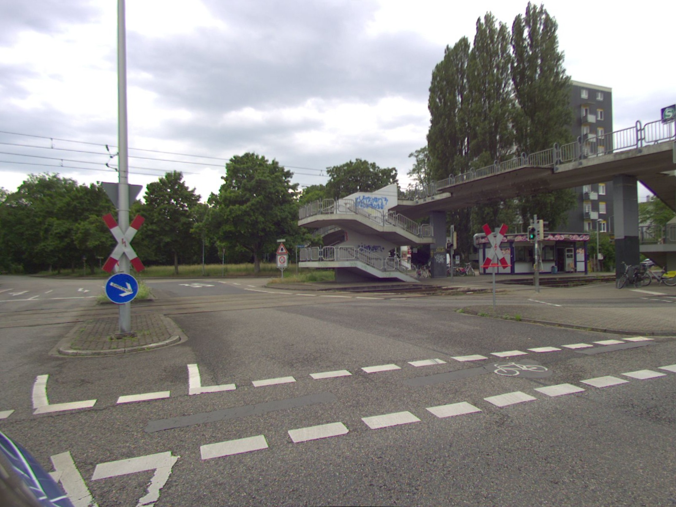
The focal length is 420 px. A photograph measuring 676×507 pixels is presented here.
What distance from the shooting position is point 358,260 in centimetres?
2793

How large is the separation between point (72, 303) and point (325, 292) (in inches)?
462

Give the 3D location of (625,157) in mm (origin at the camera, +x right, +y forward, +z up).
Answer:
(12210, 17271, 3947)

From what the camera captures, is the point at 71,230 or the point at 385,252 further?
the point at 71,230

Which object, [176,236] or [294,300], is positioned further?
[176,236]

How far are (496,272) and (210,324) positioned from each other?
91.3ft

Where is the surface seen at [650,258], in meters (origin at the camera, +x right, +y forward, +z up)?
(17.20, 22.37, -0.25)

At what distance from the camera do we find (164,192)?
49996mm

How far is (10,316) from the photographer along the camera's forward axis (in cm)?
1499

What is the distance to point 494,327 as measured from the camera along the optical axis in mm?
8817

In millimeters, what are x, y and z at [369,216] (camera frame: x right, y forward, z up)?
(2085, 28061, 2438)

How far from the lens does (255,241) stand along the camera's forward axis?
46.8m

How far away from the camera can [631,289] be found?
683 inches

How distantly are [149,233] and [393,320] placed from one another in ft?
146

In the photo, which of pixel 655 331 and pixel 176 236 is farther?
pixel 176 236

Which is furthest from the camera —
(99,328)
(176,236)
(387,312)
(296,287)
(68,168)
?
(176,236)

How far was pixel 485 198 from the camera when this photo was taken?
26295 mm

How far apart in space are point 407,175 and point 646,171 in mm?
60566

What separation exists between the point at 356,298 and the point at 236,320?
808 centimetres

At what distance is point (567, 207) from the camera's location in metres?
52.6

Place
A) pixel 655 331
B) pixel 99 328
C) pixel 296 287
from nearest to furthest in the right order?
1. pixel 655 331
2. pixel 99 328
3. pixel 296 287

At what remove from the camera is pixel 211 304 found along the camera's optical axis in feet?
57.4

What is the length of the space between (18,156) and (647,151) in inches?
985
